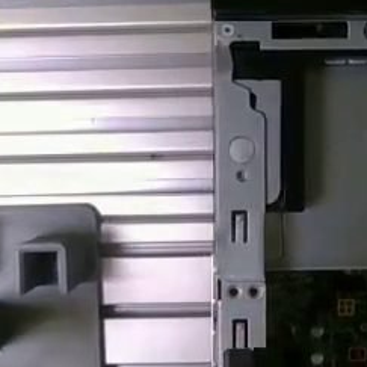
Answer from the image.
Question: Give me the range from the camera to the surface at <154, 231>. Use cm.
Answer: 37.8 centimeters

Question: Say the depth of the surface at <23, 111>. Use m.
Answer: 0.381 meters

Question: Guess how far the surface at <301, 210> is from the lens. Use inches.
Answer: 8.6 inches

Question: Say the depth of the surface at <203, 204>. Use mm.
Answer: 375 millimeters

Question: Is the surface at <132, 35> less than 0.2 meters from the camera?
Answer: no

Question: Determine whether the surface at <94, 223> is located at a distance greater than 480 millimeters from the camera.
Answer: no

